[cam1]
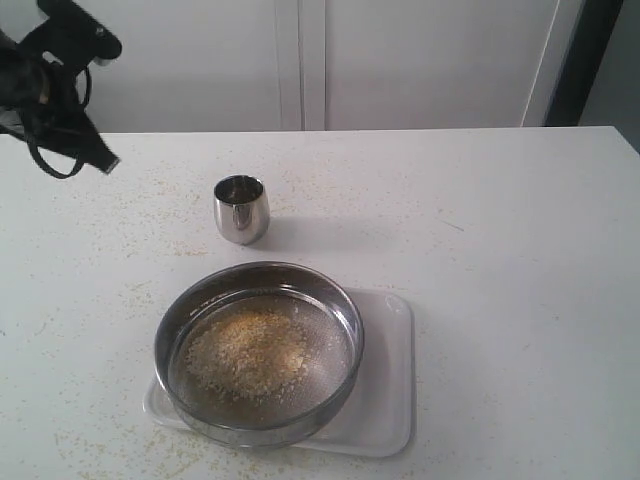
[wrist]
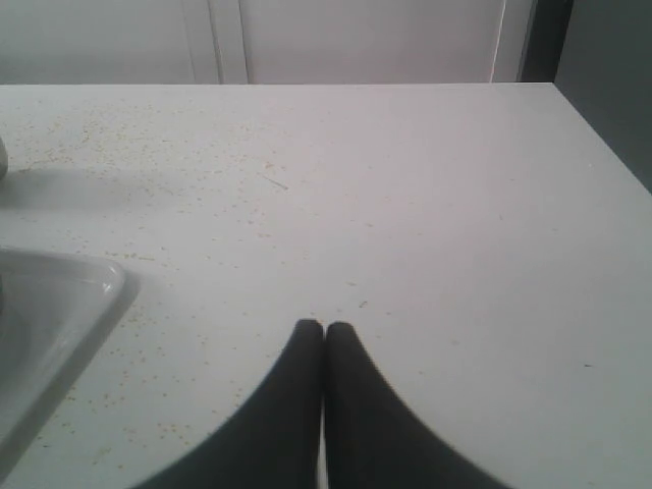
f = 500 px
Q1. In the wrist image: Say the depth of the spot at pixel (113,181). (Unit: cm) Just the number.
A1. 49.7

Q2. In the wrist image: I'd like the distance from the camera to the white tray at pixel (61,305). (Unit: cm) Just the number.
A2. 36.1

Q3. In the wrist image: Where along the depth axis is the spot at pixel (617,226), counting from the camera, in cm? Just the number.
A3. 41.1

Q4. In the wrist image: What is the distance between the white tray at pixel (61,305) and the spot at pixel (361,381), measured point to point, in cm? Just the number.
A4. 33.7

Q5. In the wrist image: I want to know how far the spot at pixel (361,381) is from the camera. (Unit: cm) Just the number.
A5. 8.8

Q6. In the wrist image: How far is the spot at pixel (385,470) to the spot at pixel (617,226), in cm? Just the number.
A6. 41.8

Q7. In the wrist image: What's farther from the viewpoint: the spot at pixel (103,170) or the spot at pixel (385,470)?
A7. spot at pixel (103,170)

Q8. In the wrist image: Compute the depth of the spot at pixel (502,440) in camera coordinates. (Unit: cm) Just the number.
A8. 26.6

